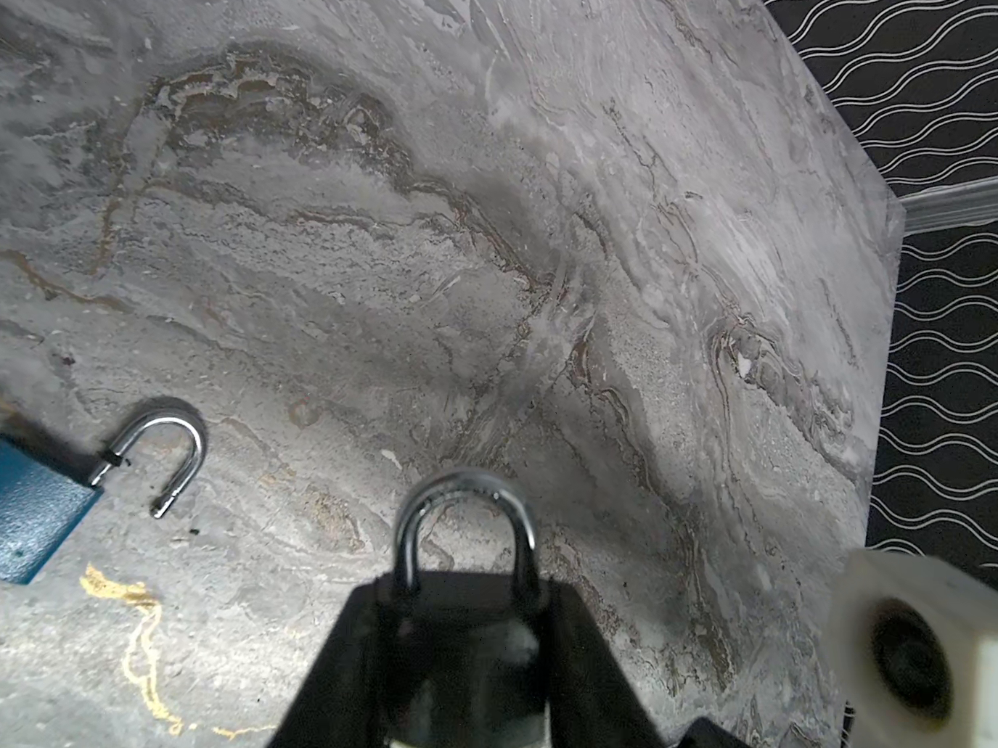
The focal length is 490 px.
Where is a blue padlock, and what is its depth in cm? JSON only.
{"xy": [3, 517], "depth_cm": 16.3}
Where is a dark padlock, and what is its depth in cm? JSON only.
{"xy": [462, 632], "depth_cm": 7.9}
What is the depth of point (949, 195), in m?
0.616
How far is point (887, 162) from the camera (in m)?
0.610
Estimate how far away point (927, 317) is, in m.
0.617
